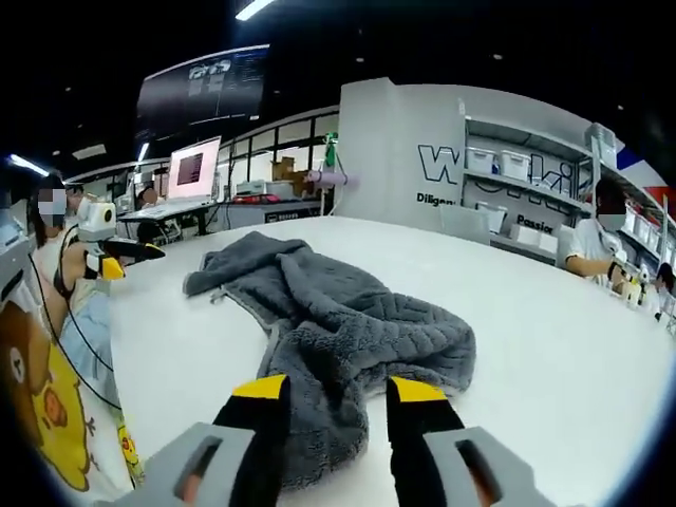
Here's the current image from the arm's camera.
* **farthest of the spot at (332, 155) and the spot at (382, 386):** spot at (332, 155)
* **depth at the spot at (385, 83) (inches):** 82.3
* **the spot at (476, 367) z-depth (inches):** 8.1
